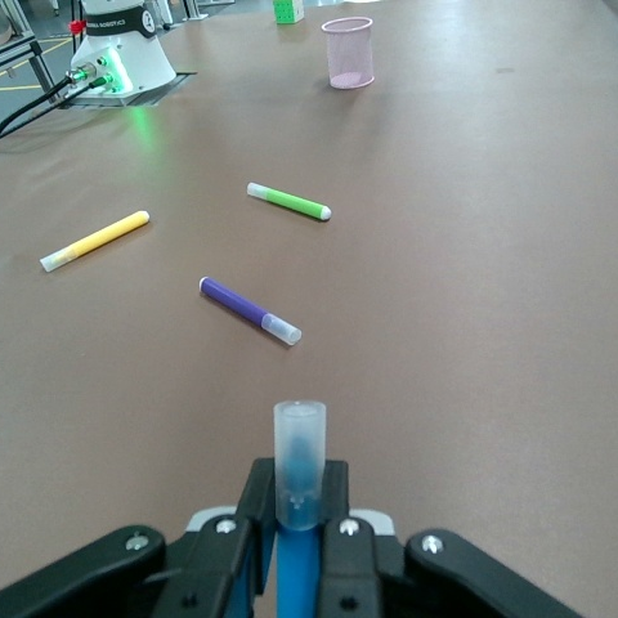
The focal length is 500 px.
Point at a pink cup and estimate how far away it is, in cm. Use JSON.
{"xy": [348, 52], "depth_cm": 86.9}
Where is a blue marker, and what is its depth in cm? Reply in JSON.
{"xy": [300, 470], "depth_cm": 14.8}
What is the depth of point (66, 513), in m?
0.328
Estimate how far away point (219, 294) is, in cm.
47.1
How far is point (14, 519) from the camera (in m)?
0.329
